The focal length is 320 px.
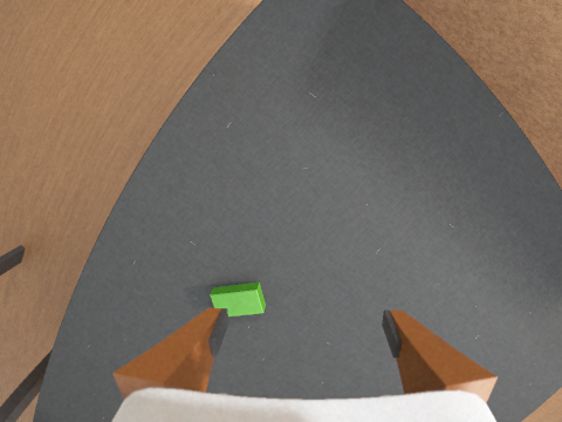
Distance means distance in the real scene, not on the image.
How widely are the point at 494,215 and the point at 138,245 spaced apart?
398 mm

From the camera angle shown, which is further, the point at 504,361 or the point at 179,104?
the point at 504,361

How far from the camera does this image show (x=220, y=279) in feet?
1.142

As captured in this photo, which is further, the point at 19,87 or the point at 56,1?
the point at 19,87

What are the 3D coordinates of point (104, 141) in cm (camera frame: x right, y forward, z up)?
(-75.5, 122.8, 29.2)

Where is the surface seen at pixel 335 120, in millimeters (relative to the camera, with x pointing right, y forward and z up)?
(50, 290, 84)

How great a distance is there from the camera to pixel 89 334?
0.401 metres

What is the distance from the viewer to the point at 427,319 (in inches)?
13.38

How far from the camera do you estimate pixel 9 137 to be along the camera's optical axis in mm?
1272

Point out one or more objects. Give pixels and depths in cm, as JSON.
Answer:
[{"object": "block", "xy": [239, 299], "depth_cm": 33.1}]

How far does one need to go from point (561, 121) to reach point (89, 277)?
78.3 cm

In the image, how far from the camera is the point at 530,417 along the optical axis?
1502 mm

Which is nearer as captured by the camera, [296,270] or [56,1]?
[296,270]

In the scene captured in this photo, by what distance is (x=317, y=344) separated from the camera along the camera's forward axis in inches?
14.22

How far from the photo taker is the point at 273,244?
33.0cm

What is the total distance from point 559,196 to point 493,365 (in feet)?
0.826

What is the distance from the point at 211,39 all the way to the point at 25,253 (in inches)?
60.28

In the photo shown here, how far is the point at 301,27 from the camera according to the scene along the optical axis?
0.881 feet
